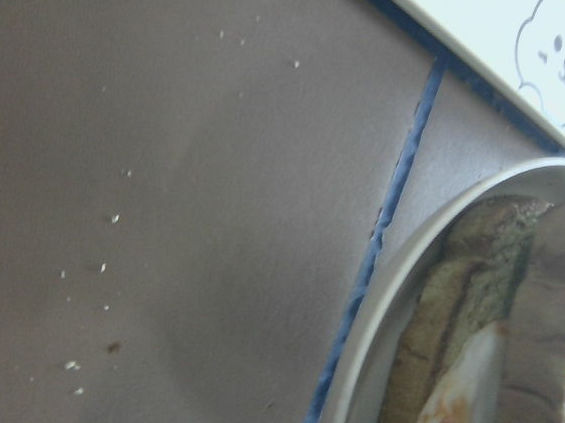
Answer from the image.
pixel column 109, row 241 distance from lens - 17.9cm
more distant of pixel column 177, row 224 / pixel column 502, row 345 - Pixel column 177, row 224
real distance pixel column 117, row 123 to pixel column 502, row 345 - 15.5cm
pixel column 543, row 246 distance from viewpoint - 15.0cm
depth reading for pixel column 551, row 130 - 30.9cm
